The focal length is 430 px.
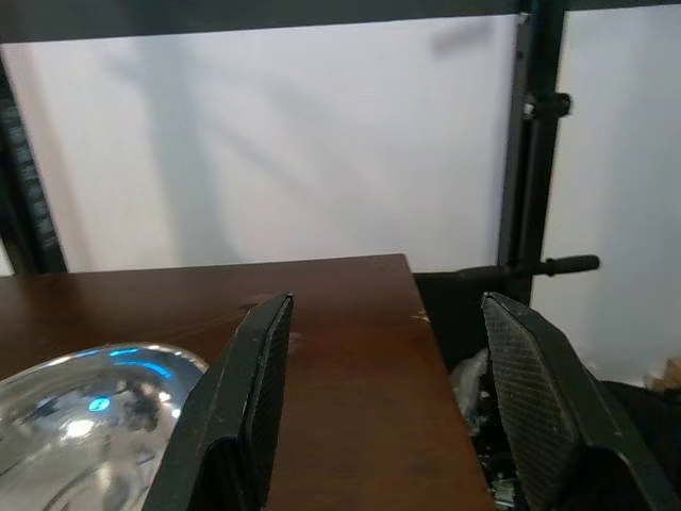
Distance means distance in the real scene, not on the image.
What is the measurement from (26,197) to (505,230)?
0.761 m

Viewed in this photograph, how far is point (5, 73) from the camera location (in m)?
0.657

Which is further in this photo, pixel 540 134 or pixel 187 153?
pixel 187 153

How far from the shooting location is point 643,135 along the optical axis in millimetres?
766

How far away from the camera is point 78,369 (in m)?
0.262

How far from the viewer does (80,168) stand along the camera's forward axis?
31.62 inches

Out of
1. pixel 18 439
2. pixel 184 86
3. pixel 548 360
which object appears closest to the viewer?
pixel 548 360

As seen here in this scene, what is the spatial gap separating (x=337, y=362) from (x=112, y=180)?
0.674 meters

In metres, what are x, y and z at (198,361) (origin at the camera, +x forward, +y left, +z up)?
(0.273, 0.091, -0.072)

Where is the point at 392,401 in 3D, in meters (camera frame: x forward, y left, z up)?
(0.295, -0.035, -0.105)

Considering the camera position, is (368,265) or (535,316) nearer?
(535,316)

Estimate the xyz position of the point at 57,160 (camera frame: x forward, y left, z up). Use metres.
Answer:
(0.794, 0.526, 0.164)

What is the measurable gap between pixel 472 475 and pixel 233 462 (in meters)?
0.216

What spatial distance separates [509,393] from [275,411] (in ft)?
0.164

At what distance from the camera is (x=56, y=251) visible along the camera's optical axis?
73.0 centimetres

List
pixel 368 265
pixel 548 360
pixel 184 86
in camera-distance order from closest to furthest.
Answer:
pixel 548 360 → pixel 368 265 → pixel 184 86

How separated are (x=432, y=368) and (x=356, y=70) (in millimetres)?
574

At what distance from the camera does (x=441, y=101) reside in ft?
2.477

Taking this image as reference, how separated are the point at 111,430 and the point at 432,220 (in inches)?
26.38

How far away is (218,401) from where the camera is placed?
72mm

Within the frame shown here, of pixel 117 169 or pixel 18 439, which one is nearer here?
pixel 18 439

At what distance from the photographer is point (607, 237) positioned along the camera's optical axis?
0.825m

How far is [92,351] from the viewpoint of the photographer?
270 millimetres
